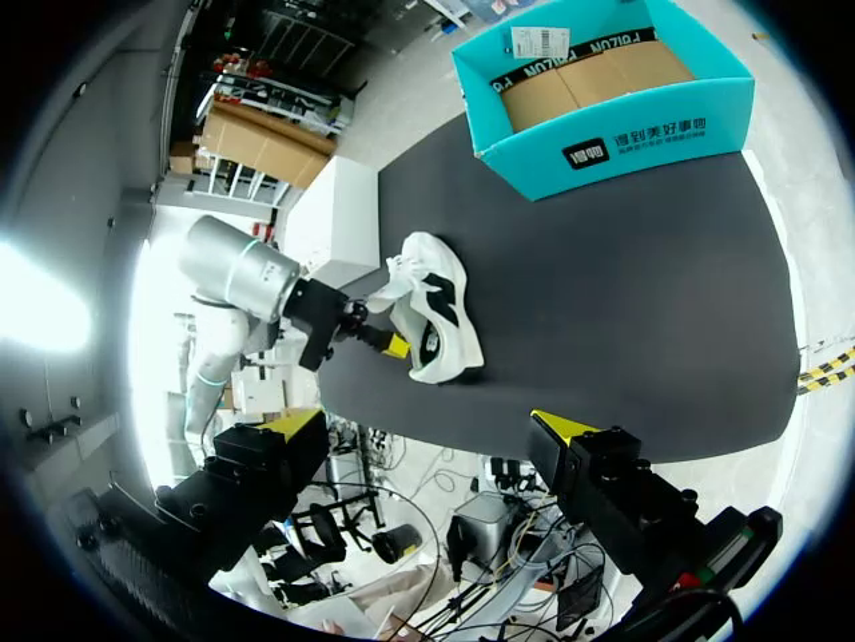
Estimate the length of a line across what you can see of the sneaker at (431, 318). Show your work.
True size ≈ 23.6 cm
Edge pixels: (399, 254), (460, 376)
Size in pixels = √((460 - 399)² + (376 - 254)²) = 136 px
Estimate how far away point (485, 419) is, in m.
0.456
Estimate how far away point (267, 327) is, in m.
1.561
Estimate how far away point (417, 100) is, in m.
1.934
